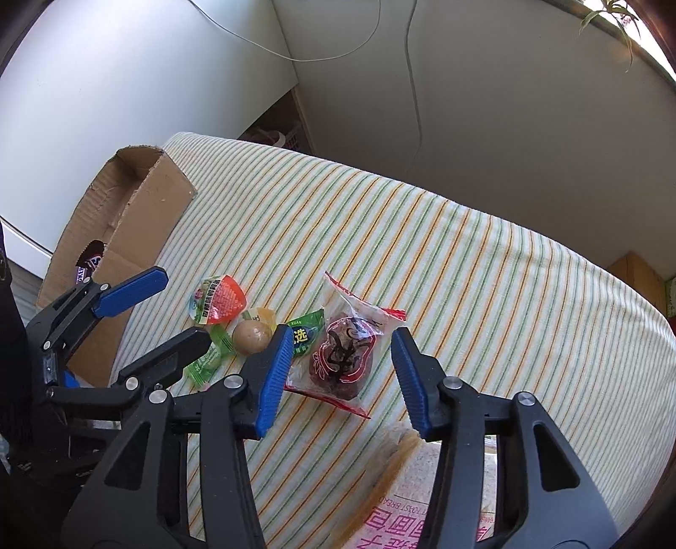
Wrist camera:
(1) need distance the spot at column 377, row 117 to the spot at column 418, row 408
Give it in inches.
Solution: about 22.3 in
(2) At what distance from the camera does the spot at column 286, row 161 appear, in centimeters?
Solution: about 22.1 cm
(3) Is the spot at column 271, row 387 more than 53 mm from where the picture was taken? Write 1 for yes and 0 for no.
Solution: 1
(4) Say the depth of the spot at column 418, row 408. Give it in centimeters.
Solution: about 7.3 cm
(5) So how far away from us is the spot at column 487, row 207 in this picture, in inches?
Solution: about 20.8 in
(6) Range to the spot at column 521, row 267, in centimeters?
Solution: about 14.7 cm
